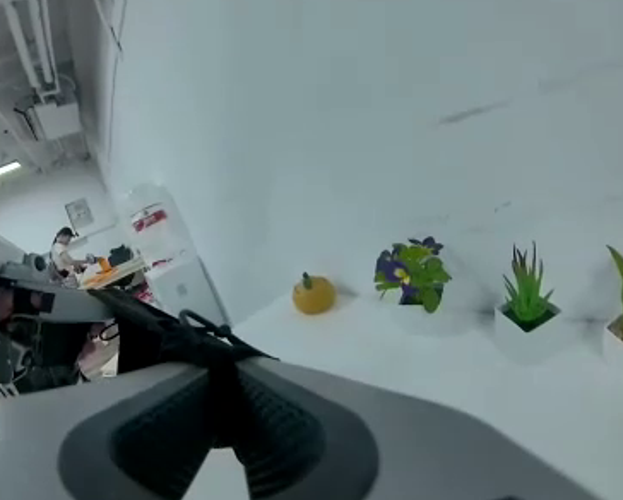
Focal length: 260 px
How far away from the viewer does pixel (x=26, y=84) sit?
[A] 440 mm
[B] 1519 mm
[C] 817 mm
Answer: B
How far away from the viewer does pixel (x=264, y=168) sit?
[A] 668 mm
[B] 421 mm
Answer: A
How far away from the viewer does pixel (x=403, y=50) sit?
[A] 483 mm
[B] 337 mm
Answer: B
How far away from the viewer does pixel (x=255, y=21) sit?
[A] 220 mm
[B] 451 mm
Answer: B
How far away from the viewer does pixel (x=356, y=96) sit?
[A] 421 mm
[B] 918 mm
Answer: A
How far away from the viewer does pixel (x=387, y=93) sit?
[A] 386 mm
[B] 191 mm
Answer: A
I need to know: is pixel (x=41, y=107) over 800 mm from the camera?
[A] Yes
[B] No
Answer: A
